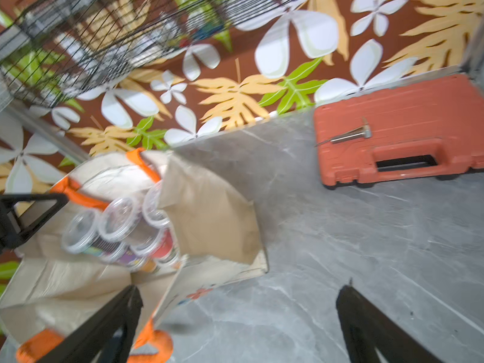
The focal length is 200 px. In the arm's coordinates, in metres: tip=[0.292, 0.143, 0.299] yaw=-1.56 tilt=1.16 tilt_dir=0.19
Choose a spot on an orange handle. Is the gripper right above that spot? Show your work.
Orange handle: pixel (134, 155)
Spot straight below the gripper: (307, 335)
Offset right in the picture ~ -0.168 m
Offset up in the picture ~ 0.178 m
Picture right, in the arm's axes = (cos(yaw), sin(yaw)) = (cos(-1.56), sin(-1.56)) = (0.011, -1.000)
Picture up, in the arm's axes = (-sin(yaw), cos(yaw)) = (1.000, 0.011)
Move = offset right * picture right + offset up * picture up = -0.168 * (0.011, -1.000) + 0.178 * (1.000, 0.011) = (0.176, 0.170) m
Target = tip + move = (0.292, 0.143) + (0.176, 0.170) = (0.468, 0.313) m
Distance to move = sqrt(0.176**2 + 0.170**2) = 0.245 m
Lined up (within 0.02 m)? 0.245 >= 0.02, so no
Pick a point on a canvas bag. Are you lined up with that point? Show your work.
Canvas bag: pixel (60, 286)
Spot straight below the gripper: (307, 335)
Offset right in the picture ~ -0.334 m
Offset up in the picture ~ 0.050 m
Picture right, in the arm's axes = (cos(yaw), sin(yaw)) = (cos(-1.56), sin(-1.56)) = (0.011, -1.000)
Picture up, in the arm's axes = (-sin(yaw), cos(yaw)) = (1.000, 0.011)
Move = offset right * picture right + offset up * picture up = -0.334 * (0.011, -1.000) + 0.050 * (1.000, 0.011) = (0.046, 0.335) m
Target = tip + move = (0.292, 0.143) + (0.046, 0.335) = (0.338, 0.478) m
Distance to move = sqrt(0.046**2 + 0.335**2) = 0.338 m
Lined up (within 0.02 m)? 0.338 >= 0.02, so no
